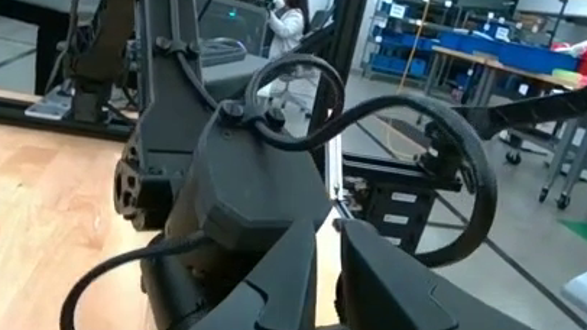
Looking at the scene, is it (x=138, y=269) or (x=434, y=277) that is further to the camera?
(x=138, y=269)

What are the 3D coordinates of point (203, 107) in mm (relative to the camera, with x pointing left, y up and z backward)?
(62, 39, -320)

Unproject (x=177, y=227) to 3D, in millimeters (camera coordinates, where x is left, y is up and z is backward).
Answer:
(57, -30, -227)

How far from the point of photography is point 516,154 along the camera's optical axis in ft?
15.607

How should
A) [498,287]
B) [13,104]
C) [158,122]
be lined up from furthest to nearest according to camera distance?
[498,287] → [13,104] → [158,122]

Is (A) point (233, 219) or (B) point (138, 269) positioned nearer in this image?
(A) point (233, 219)

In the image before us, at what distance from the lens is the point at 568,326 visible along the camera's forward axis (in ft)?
6.693

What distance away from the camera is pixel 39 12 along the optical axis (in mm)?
1077

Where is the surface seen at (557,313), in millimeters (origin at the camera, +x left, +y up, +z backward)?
(-1178, -662, -2127)

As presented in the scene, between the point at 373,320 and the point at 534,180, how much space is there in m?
4.838

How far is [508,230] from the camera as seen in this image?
295.2 cm

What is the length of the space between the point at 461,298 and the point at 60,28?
1.212 meters

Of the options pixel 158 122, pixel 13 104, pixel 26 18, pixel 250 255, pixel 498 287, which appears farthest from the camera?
pixel 498 287

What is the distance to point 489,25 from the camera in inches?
201.55

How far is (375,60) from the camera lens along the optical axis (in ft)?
17.382

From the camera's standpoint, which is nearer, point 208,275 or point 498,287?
point 208,275

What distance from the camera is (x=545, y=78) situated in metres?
3.688

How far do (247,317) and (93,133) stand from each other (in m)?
0.693

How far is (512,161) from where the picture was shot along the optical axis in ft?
15.459

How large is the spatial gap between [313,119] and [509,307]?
1.734m

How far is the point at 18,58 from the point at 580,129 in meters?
4.742

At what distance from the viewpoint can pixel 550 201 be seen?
12.466 feet

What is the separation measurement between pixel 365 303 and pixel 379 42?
5.432 meters
